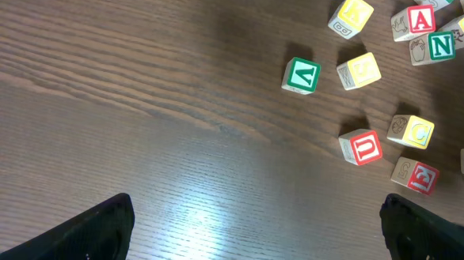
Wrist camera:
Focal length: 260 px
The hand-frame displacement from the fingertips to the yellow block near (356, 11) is 106 millimeters right, 55 millimeters up and 218 millimeters forward.
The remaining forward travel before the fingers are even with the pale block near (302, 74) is 185 millimeters.
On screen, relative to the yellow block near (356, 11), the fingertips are lower.
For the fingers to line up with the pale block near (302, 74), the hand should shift 48 millimeters right.
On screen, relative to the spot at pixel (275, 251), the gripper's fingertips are higher.
